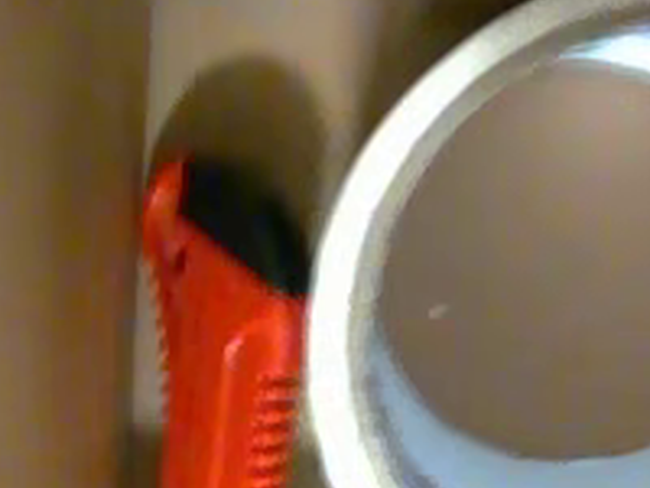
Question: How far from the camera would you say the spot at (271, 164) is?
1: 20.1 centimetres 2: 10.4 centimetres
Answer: 1

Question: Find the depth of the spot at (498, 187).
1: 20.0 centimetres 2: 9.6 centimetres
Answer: 1

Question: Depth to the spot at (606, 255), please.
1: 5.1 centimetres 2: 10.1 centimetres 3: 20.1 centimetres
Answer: 3

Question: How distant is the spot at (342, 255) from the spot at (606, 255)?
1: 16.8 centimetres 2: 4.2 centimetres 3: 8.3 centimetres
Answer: 3

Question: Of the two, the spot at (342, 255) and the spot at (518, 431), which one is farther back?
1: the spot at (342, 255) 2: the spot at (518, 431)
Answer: 2

